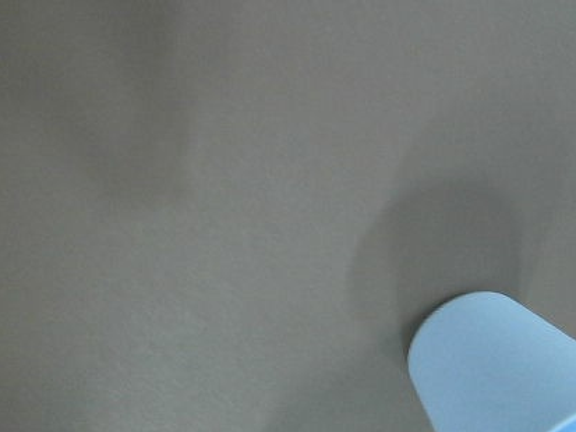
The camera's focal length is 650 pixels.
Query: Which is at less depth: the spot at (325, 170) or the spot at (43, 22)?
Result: spot at (43, 22)
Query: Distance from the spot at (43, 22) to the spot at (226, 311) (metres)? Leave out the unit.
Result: 0.120
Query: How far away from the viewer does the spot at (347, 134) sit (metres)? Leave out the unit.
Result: 0.229
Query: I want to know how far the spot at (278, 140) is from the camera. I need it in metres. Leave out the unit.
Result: 0.222
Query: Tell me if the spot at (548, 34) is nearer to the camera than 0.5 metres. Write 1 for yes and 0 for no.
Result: 1
